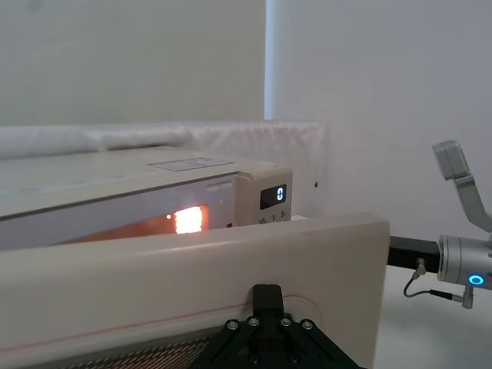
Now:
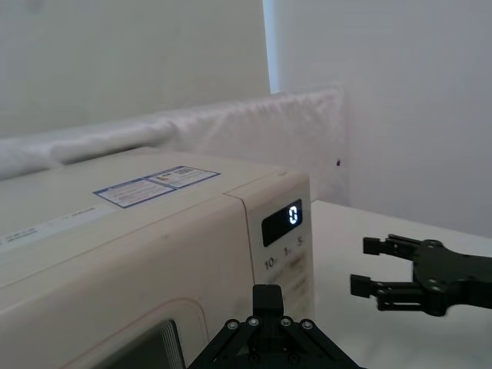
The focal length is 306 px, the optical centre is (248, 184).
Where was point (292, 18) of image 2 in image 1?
[289, 61]
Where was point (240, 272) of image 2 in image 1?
[244, 221]
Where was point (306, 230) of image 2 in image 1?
[287, 207]
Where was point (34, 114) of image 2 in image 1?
[84, 110]
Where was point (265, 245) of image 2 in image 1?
[261, 208]
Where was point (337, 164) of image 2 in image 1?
[315, 185]
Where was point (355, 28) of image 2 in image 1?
[338, 77]
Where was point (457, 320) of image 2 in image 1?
[391, 298]
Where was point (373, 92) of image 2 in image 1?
[349, 129]
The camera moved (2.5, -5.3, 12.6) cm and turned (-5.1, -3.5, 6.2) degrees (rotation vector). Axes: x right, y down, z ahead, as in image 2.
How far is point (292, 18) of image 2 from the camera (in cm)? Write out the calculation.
In image 1: (289, 61)
Lens distortion: small
With the camera's turn undone = (289, 61) rotated by (5.1, 3.5, -6.2) degrees = (295, 22)
Disparity in y = 22 - 18 = 4 px, too small to triangulate
Estimated depth ~ 80.7 cm
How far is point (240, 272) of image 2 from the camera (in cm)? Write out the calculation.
In image 1: (244, 221)
Lens distortion: small
With the camera's turn undone = (244, 221) rotated by (5.1, 3.5, -6.2) degrees = (265, 193)
Disparity in y = 193 - 272 = -79 px
Pixels from centre = 193 - 184 = 9 px
Depth = (focal length * move down - pixels from centre * move ahead) / disparity = (306 * (-5.3) - 9 * 12.6) / (-79) = (-1621.8 - 113.4) / (-79) = -1735.2 / (-79) = 22.0 cm
